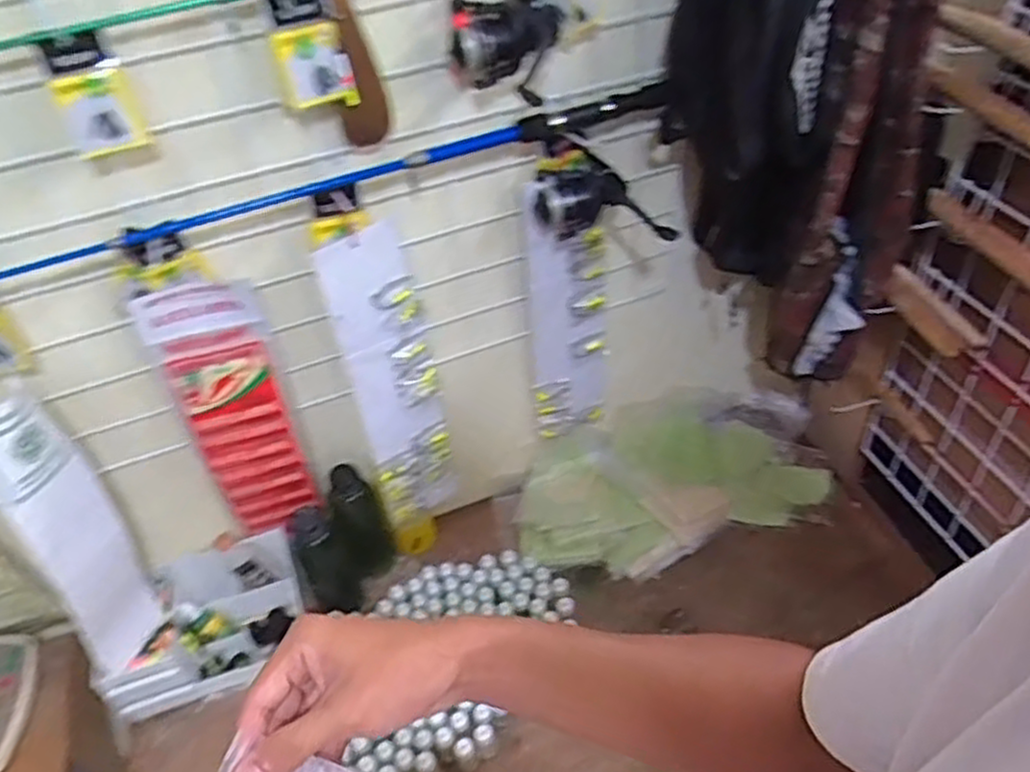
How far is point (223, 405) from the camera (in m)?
0.845
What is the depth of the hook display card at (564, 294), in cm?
96.5
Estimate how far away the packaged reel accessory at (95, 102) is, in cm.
61.2
